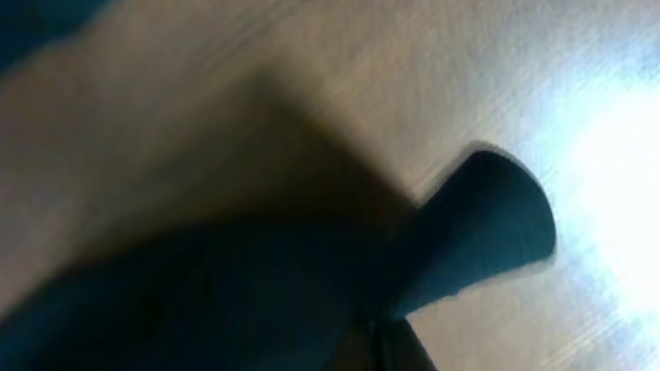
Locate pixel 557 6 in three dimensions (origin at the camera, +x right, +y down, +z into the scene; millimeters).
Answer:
(91, -72, 175)

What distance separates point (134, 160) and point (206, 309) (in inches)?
2.83

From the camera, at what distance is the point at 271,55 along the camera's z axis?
0.188 metres

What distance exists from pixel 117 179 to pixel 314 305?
99mm

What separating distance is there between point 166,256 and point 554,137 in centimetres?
17.5

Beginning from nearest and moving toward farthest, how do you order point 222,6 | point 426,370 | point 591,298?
point 426,370, point 222,6, point 591,298

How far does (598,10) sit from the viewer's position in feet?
0.571

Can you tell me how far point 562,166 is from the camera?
0.626 ft

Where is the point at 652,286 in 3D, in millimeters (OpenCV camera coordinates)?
(148, 47, 202)

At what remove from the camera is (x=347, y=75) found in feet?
0.617

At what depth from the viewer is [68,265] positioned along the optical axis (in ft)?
0.711

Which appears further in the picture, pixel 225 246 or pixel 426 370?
pixel 225 246

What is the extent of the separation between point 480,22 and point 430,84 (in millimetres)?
31

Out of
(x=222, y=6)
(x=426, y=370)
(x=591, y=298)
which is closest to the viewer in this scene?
(x=426, y=370)

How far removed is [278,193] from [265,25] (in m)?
0.069

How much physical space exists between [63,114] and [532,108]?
193 millimetres

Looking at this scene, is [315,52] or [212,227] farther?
[212,227]

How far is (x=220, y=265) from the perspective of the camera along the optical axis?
0.210 m

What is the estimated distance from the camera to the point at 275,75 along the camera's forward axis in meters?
0.190

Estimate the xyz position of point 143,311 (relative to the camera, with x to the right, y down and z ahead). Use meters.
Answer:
(-0.082, 0.056, 0.219)

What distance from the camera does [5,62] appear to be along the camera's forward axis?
0.196m

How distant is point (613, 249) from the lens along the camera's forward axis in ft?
0.651
